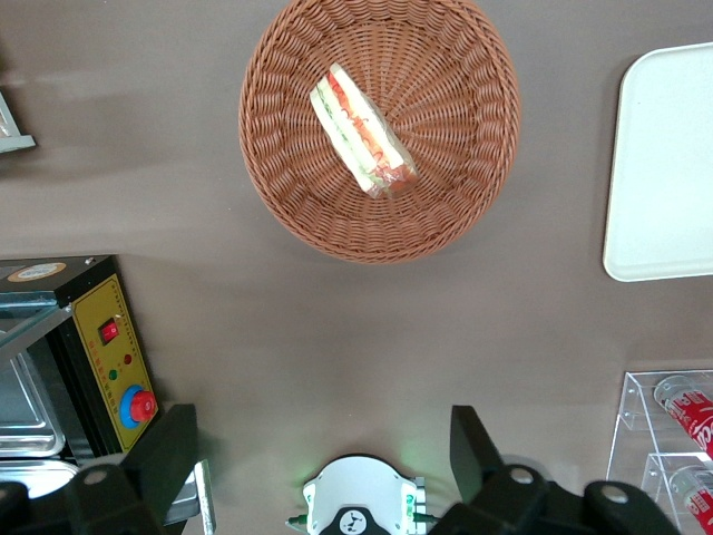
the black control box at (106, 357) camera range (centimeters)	54
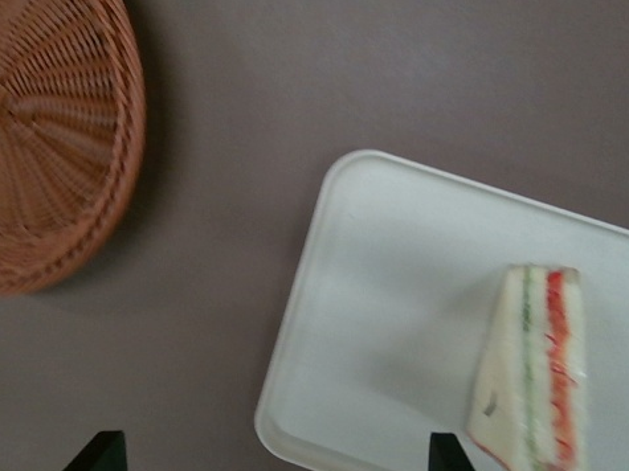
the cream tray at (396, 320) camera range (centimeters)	39
